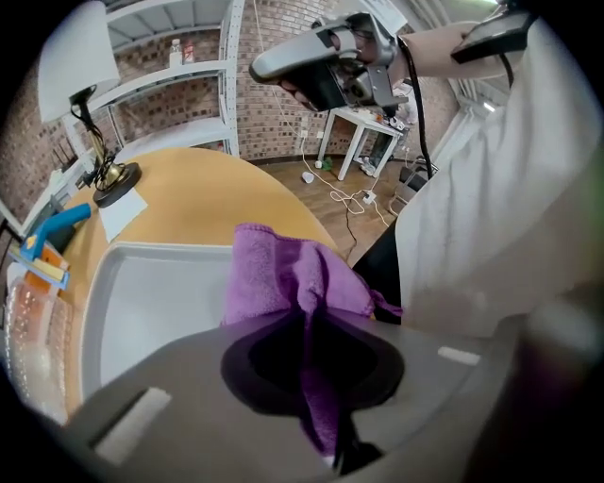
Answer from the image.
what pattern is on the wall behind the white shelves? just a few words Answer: a brick pattern
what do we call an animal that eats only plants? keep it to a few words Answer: a herbivore
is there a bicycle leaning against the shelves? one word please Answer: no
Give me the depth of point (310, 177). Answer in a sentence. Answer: From where the picture was taken, point (310, 177) is about 56.8 in away.
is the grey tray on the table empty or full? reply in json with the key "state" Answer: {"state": "empty"}
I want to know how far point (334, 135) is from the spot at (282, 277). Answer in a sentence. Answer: Point (334, 135) and the spot at (282, 277) are 83.7 in apart.
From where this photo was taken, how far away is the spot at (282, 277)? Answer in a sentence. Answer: The range from the camera to the spot at (282, 277) is 4.3 in.
